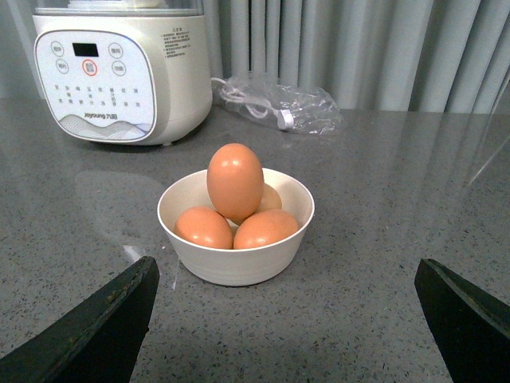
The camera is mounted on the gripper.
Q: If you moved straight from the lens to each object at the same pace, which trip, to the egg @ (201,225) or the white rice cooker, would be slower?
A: the white rice cooker
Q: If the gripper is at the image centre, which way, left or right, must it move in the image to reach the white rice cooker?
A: left
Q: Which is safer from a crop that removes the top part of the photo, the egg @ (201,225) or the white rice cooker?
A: the egg
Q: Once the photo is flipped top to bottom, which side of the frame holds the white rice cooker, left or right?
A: left
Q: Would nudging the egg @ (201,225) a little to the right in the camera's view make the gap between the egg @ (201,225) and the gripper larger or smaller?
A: smaller
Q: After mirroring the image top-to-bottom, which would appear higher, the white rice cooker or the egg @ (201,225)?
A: the egg
